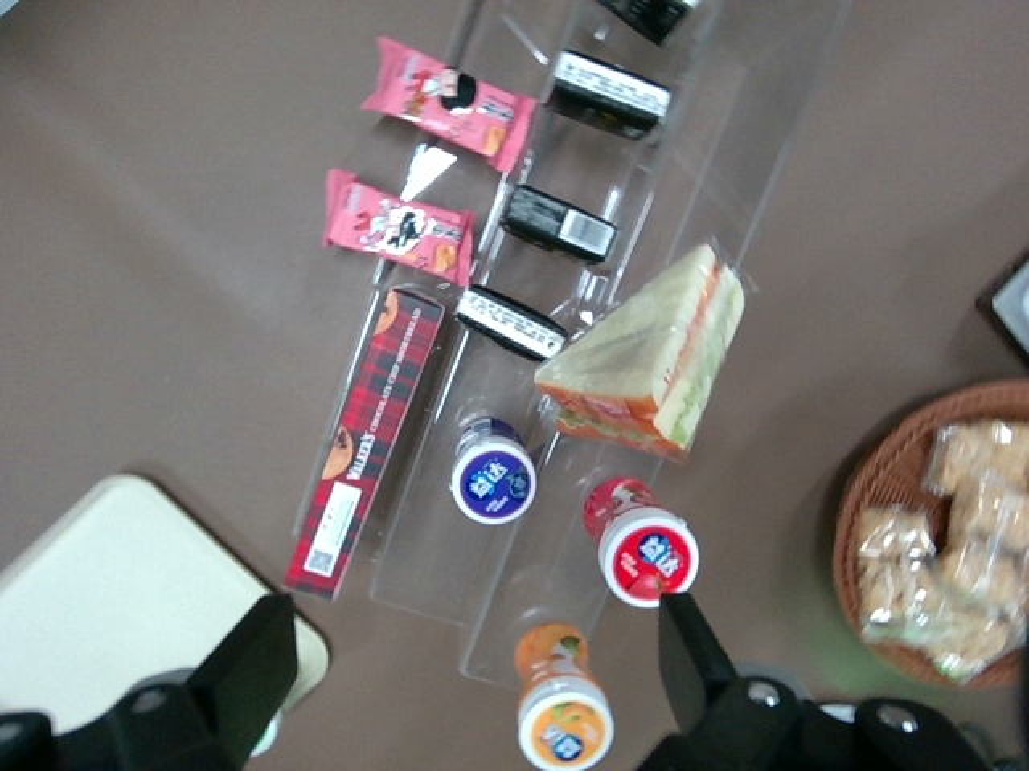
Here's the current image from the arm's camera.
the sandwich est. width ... 0.133 meters.
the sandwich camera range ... 0.312 meters.
